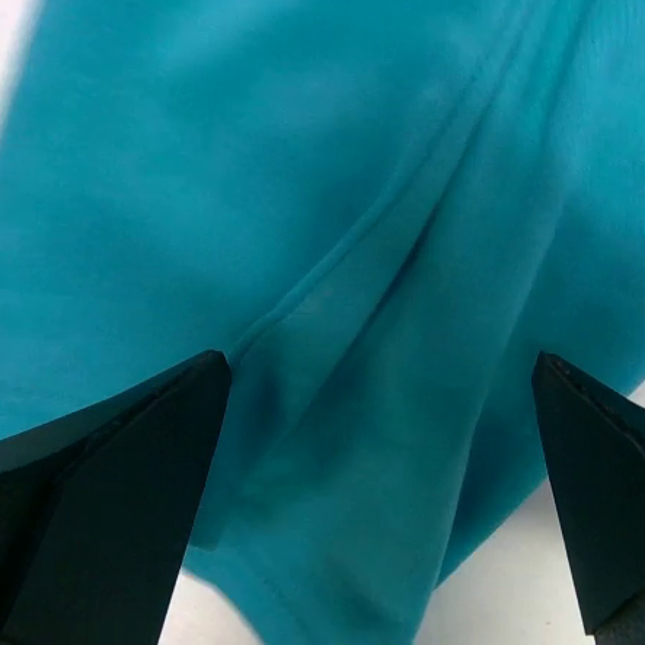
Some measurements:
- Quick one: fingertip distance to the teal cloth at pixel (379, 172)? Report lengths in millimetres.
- ~50 mm
